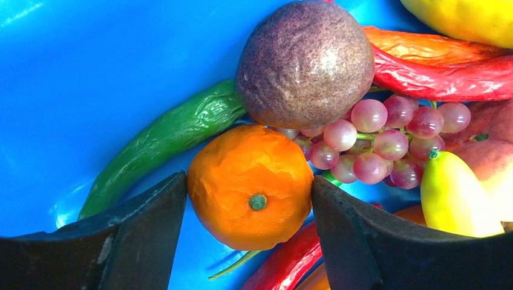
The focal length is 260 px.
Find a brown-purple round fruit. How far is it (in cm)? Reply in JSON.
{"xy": [305, 63], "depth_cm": 9.1}
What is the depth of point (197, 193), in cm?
12.9
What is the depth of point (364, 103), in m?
0.14
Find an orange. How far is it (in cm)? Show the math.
Location: (248, 187)
Edge pixels: (224, 133), (279, 242)
Apparent size = √((279 - 224)² + (242 - 133)²) = 122 px
True size ≈ 6.2 cm
Distance = focal length × true size / apparent size = 260 × 6.2 / 122 = 13.2 cm
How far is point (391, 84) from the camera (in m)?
0.14
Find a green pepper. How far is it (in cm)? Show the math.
Location: (163, 142)
Edge pixels: (142, 130), (164, 162)
Apparent size = √((164 - 142)² + (162 - 130)²) = 39 px
True size ≈ 2.2 cm
Distance = focal length × true size / apparent size = 260 × 2.2 / 39 = 14.7 cm
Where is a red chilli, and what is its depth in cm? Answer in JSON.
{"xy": [447, 75], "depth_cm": 14.1}
